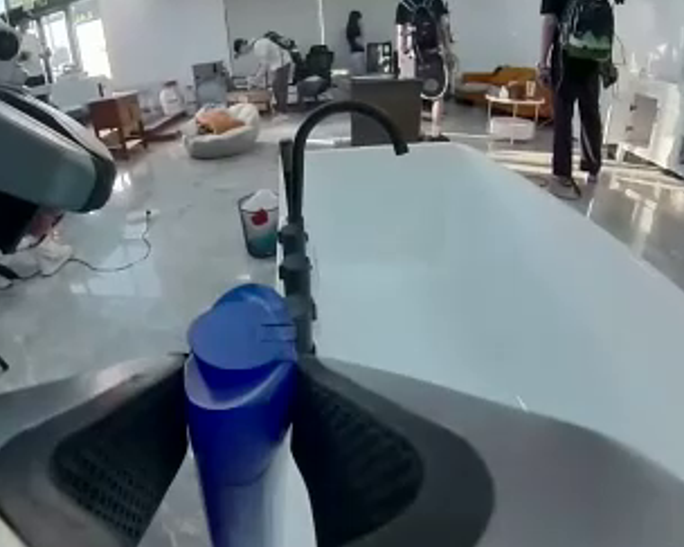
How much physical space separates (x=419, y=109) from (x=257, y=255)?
4.700ft

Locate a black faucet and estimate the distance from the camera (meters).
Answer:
(298, 185), 0.644 meters

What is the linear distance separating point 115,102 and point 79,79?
1.695 ft

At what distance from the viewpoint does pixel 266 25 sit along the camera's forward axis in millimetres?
4081

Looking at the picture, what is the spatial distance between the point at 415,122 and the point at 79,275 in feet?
7.464

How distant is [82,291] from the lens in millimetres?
1376

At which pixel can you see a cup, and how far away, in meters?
(259,226), 1.699 meters

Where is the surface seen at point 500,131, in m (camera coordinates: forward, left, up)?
(3.494, -1.778, 1.422)

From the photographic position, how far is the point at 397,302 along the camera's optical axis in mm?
1268

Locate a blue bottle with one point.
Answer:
(241, 480)

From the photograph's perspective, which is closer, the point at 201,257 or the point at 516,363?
the point at 516,363

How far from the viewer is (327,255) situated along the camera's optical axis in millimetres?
1398

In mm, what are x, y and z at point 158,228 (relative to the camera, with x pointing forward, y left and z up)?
(1935, 1151, 253)

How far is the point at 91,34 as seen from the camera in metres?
3.450

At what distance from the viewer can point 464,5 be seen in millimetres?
4571

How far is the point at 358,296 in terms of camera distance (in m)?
1.289

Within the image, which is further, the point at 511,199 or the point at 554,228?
the point at 511,199

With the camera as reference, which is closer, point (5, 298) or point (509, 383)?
point (509, 383)

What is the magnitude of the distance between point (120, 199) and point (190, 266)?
130.3 cm

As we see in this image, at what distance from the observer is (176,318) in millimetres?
1321
